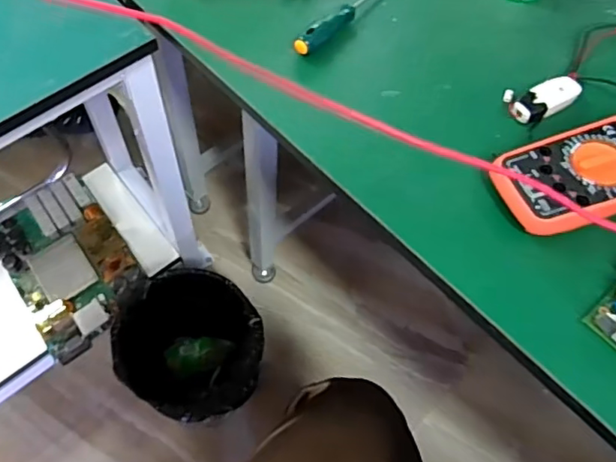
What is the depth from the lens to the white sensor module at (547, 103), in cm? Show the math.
Edge pixels: (507, 110), (582, 90)
Actual size parallel to the image plane ≈ 7.5 cm
Apparent size = √((582 - 507)² + (110 - 90)²) = 78 px
Focal length ≈ 560 px
Distance from the camera = focal length · actual size / apparent size = 560 · 7.5 / 78 = 53.8 cm
